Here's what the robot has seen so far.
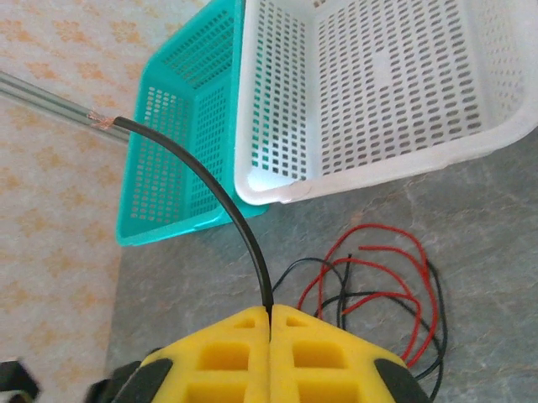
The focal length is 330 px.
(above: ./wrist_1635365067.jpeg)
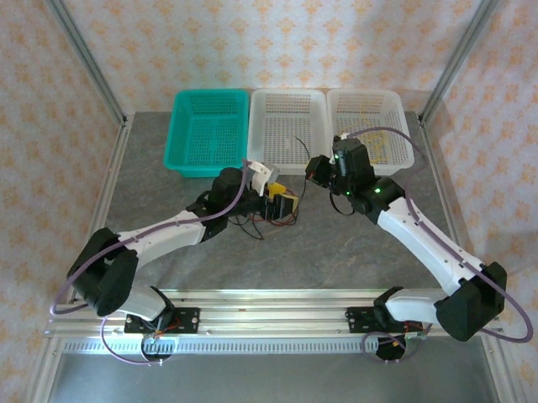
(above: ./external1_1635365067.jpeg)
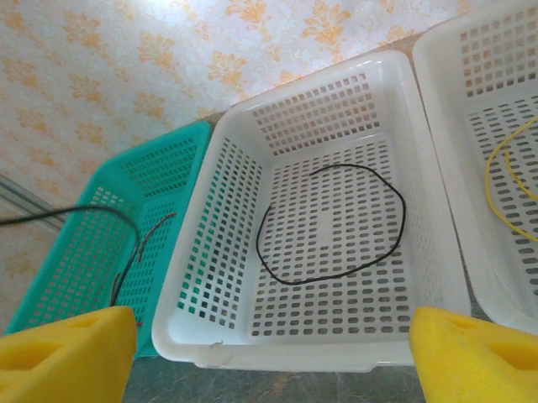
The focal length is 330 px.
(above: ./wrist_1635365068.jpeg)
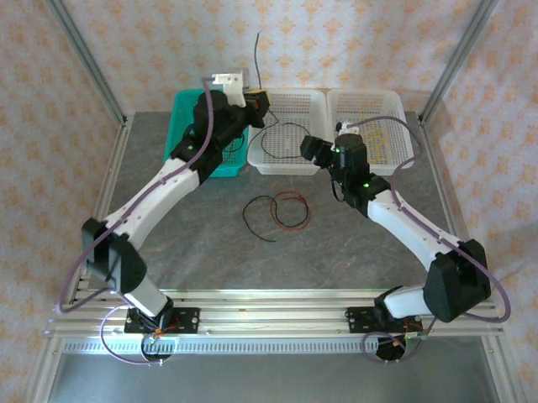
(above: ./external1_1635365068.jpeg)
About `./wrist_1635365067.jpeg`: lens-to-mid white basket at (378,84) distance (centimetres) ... 37.8
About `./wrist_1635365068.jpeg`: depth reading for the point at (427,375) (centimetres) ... 8.6
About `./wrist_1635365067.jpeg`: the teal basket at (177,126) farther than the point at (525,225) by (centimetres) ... 34.8
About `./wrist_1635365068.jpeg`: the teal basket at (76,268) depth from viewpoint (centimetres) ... 50.2
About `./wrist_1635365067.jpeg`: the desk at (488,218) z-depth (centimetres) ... 28.0
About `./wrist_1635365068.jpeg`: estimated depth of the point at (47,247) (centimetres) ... 74.8
